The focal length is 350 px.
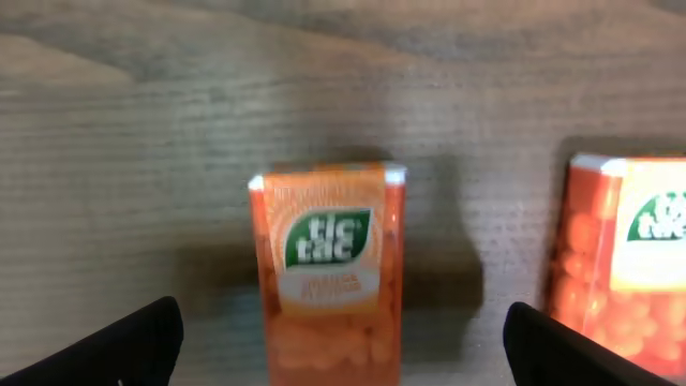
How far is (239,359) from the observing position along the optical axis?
0.110m

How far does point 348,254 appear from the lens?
0.283 feet

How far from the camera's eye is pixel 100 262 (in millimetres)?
102

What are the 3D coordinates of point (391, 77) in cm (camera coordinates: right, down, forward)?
(1.5, -3.2, 9.4)

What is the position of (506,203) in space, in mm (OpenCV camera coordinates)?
(51, 3, 103)

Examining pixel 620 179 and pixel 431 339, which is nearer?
pixel 620 179

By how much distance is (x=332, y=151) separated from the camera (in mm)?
98

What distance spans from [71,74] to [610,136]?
0.151 metres

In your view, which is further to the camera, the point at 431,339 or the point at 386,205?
the point at 431,339

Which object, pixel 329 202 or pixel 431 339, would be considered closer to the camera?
pixel 329 202

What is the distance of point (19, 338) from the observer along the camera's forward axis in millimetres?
106

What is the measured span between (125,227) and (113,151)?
0.022 metres

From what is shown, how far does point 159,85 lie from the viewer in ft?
0.303

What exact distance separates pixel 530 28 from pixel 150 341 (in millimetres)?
129

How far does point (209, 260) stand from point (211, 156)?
0.102 feet

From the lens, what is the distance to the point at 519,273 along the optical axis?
4.27 inches

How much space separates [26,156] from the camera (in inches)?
3.72
